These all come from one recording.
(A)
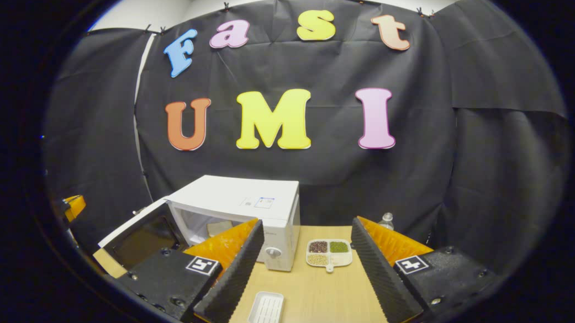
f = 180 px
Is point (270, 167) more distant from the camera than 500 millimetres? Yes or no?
Yes.
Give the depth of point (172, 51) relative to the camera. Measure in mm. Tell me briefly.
I'd estimate 736 millimetres.
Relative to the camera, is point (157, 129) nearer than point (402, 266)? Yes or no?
No.
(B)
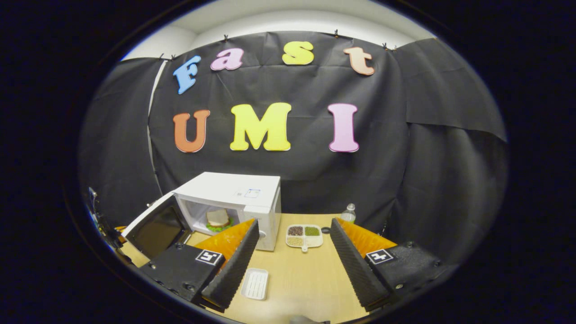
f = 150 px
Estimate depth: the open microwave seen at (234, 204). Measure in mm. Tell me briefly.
About 419 millimetres.
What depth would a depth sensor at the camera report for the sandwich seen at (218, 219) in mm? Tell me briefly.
Somewhere near 554 millimetres.
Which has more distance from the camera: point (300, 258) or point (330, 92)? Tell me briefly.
Point (330, 92) is further away.
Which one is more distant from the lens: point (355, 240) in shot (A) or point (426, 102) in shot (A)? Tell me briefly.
Point (426, 102) in shot (A), I'd say.
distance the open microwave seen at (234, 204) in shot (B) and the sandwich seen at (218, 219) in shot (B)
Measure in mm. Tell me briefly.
It comes to 239 millimetres.
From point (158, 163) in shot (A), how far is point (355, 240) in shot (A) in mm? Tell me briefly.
Close to 1233 millimetres.
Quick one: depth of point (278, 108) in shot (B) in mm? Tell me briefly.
749 millimetres from the camera.
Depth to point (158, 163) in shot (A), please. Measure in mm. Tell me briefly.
Depth: 947 millimetres.
